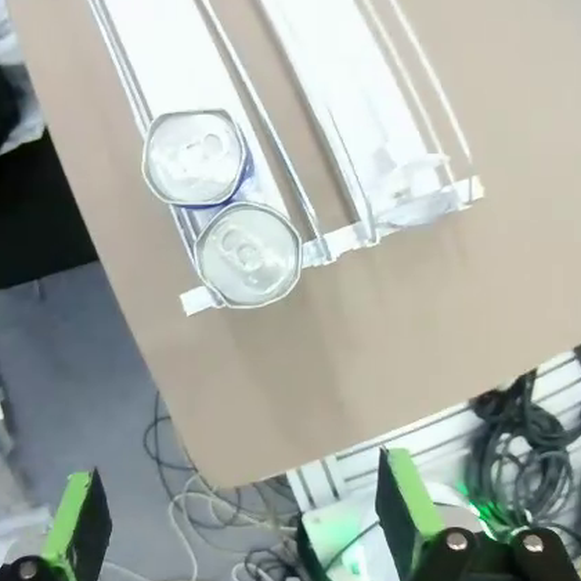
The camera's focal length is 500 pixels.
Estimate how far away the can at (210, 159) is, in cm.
24.5
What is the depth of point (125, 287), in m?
0.39
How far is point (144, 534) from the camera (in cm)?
146.6
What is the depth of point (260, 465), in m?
0.41
